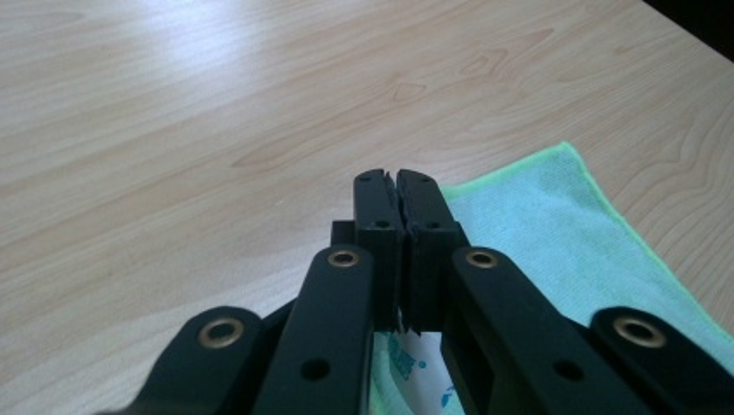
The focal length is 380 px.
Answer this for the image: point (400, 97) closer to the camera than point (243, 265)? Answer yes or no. No
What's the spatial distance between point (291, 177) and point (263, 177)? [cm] 1.6 centimetres
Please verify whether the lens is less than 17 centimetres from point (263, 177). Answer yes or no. No
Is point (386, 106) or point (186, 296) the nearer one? Point (186, 296)
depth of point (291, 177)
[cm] 22.9 centimetres
